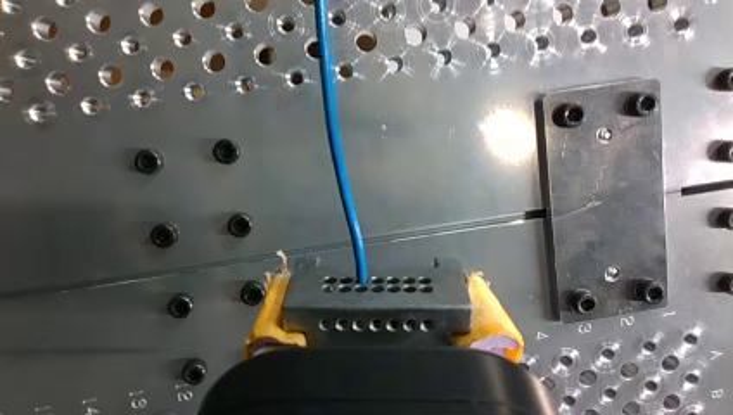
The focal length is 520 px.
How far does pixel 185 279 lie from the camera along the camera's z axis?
21.9 cm

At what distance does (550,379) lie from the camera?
240 mm

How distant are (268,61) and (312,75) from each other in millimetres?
18

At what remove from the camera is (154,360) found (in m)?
0.224

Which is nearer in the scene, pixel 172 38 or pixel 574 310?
pixel 172 38

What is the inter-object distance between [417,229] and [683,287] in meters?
0.126

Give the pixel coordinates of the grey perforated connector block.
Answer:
(377,303)

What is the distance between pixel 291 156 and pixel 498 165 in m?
0.087

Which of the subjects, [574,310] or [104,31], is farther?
[574,310]

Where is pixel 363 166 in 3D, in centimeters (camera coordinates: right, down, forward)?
(-0.2, -2.3, 21.6)

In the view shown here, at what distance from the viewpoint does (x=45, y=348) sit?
0.220 m

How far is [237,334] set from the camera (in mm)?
225

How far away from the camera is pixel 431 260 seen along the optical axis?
0.739 feet

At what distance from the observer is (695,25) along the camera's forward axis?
0.708ft

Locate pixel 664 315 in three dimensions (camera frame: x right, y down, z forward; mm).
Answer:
(135, 43, 239)

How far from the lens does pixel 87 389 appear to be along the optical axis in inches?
8.82

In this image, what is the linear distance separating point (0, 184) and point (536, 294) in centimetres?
22.7
